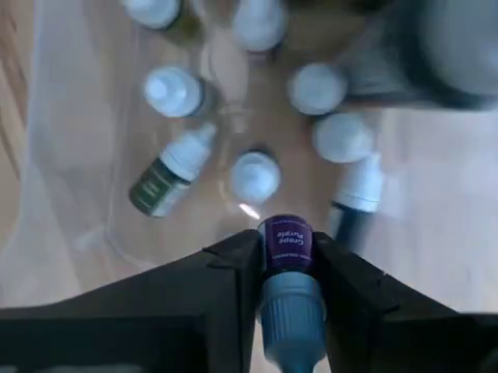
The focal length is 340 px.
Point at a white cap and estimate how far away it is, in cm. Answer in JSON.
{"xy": [173, 88], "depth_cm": 11.9}
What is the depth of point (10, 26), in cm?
13.9
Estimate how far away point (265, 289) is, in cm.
8.3
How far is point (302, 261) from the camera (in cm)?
8.8
